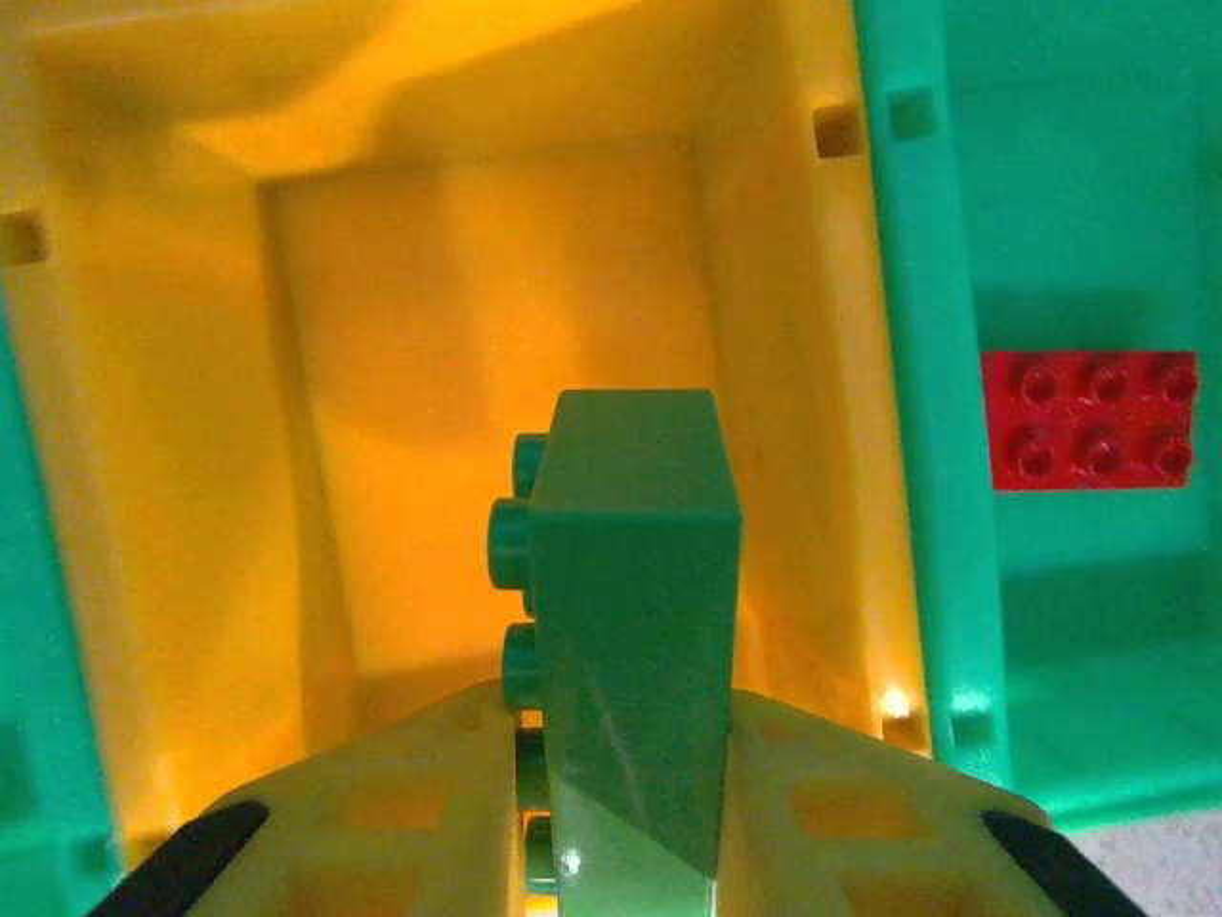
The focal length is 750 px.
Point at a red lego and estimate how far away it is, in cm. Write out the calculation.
Location: (1079, 419)
Edges: (1091, 352), (1091, 488)
Span in pixels = 488 - 352 = 136 px
Real span ~ 3.0 cm
Distance = focal length * real span / span in pixels = 750 * 3.0 / 136 = 16.5 cm
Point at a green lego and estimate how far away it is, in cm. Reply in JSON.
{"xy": [621, 539], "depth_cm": 6.9}
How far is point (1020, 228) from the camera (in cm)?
17.8
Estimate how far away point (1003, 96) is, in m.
0.17
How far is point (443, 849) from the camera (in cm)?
5.7
